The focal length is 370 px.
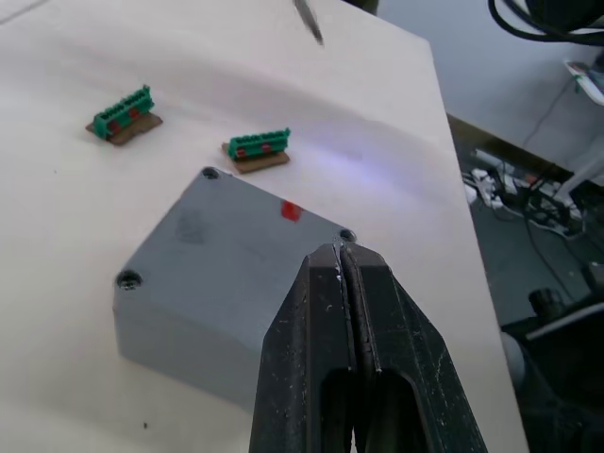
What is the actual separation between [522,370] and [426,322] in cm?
36.4

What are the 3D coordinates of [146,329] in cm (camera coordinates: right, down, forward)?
(-5.3, 3.5, 12.5)

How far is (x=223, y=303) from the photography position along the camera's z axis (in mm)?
121

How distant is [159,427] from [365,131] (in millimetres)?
264

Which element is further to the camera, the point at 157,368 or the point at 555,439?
the point at 555,439

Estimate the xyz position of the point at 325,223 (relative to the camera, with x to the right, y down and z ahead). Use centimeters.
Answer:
(1.0, -0.1, 16.3)

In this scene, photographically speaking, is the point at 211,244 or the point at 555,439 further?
the point at 555,439

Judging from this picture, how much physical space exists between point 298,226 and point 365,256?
0.260 feet

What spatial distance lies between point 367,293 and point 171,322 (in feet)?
0.25

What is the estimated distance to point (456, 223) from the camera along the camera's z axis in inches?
11.14

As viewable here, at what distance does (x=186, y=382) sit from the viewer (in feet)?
0.49

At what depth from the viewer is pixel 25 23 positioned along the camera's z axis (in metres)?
0.26

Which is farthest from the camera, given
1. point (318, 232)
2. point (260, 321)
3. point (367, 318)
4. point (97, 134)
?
point (97, 134)

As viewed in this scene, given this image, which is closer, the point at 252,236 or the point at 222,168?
the point at 252,236

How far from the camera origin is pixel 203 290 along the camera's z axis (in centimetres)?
12.2

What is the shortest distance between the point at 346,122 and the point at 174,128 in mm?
145

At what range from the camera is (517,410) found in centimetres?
19.9

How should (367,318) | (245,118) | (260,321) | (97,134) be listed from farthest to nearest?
(245,118), (97,134), (260,321), (367,318)

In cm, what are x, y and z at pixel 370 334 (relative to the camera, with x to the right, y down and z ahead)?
(1.1, 1.8, 6.1)

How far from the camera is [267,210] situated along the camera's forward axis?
6.13 inches

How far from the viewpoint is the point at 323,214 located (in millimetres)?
244

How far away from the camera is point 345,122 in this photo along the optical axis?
0.32m

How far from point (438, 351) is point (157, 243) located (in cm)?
10.0
